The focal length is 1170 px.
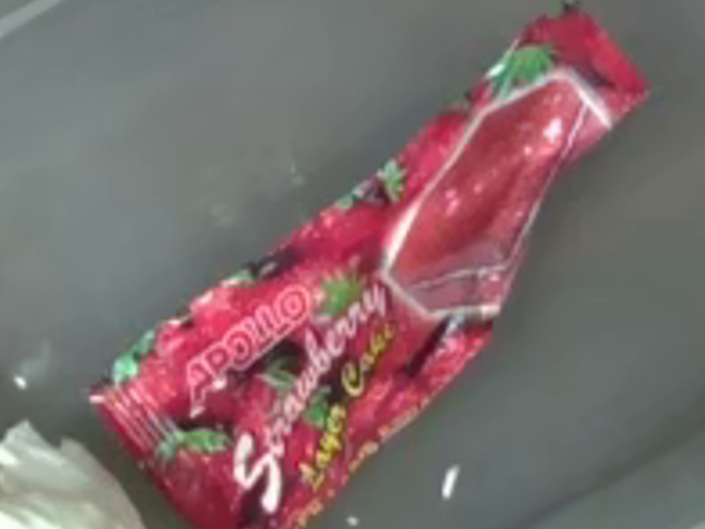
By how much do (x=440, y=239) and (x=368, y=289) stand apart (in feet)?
0.061

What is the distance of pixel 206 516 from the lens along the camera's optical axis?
9.56 inches

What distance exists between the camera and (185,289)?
10.45 inches

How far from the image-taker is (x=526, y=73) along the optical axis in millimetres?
255

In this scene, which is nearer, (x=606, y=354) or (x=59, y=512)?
(x=59, y=512)

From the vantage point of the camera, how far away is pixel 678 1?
274mm

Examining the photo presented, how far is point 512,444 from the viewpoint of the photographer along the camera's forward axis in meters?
0.257

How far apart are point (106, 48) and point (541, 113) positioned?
10.4cm

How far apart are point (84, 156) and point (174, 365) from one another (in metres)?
0.060

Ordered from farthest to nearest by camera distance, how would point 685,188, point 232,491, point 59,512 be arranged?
point 685,188, point 232,491, point 59,512

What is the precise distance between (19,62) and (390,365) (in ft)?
0.383

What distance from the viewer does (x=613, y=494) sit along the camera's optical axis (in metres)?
0.254

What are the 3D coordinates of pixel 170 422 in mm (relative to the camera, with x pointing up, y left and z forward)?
(-33, 38, 243)

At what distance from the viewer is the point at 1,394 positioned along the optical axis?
26.2 cm

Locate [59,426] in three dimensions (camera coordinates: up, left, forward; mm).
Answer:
(-37, 67, 260)

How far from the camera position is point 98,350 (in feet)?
0.863

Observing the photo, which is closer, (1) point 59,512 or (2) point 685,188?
(1) point 59,512

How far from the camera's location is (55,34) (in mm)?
278

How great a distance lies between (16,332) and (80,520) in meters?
0.064

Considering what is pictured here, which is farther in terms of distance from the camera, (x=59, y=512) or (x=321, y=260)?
(x=321, y=260)

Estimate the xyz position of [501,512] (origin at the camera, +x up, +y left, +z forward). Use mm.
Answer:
(-52, -31, 254)

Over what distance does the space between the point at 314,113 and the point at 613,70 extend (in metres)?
0.067

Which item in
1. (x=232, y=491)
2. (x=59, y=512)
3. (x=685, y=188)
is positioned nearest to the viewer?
(x=59, y=512)
